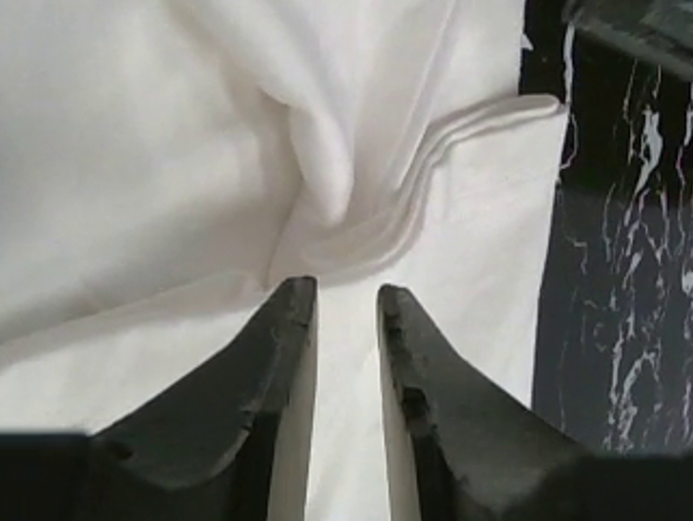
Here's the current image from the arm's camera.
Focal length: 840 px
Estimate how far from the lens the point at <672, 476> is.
1.4 inches.
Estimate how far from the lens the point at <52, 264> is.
6.5 inches.
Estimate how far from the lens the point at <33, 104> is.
6.0 inches.
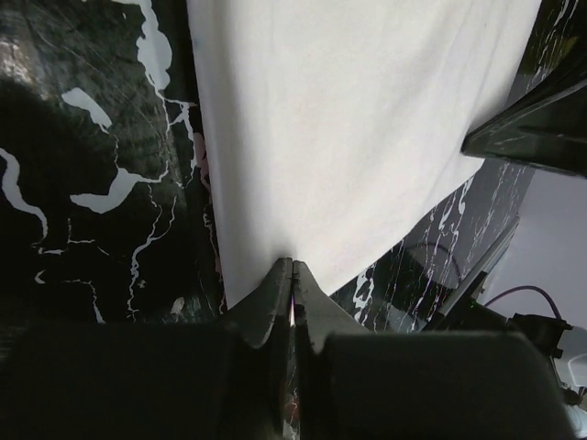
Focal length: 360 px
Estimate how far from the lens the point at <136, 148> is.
3.5 inches.
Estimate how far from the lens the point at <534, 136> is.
9.6 inches.
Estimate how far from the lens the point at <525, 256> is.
31.0 inches.
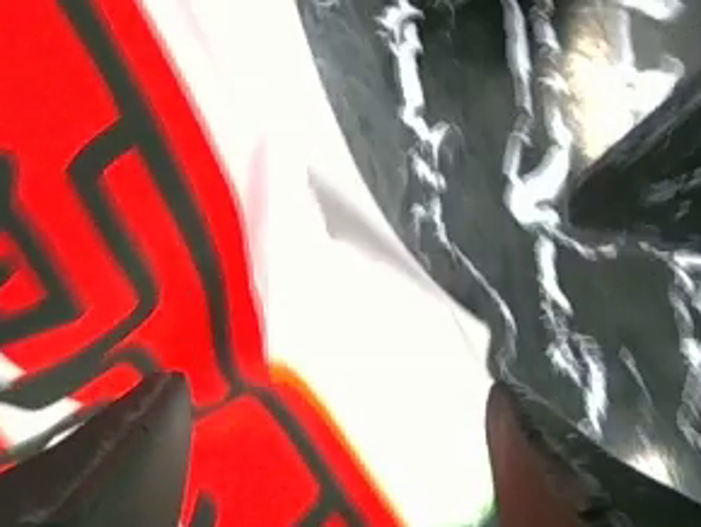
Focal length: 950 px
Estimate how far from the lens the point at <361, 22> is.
10.6 inches.
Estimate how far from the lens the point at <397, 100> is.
11.0 inches.
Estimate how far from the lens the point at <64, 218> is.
9.5 inches.
